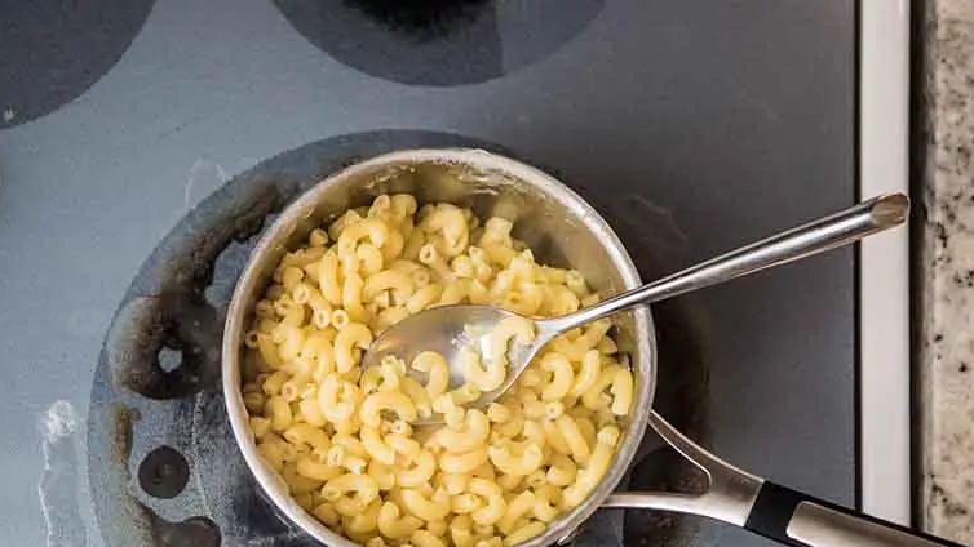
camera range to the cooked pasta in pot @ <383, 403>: 710 mm
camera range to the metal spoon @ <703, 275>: 666 mm
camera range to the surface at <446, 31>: 763 mm
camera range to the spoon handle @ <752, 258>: 653 mm
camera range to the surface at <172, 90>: 761 mm
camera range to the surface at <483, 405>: 721 mm
